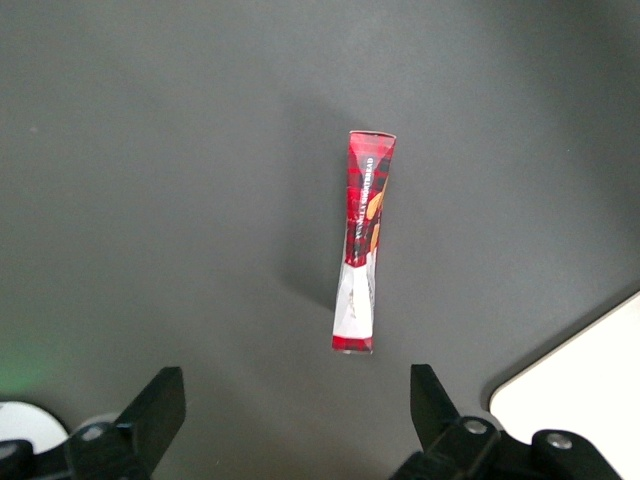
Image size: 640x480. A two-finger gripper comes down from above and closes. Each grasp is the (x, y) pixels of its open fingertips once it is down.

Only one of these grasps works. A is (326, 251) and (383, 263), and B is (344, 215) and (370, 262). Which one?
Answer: A

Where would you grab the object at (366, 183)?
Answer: [[333, 243], [380, 247]]

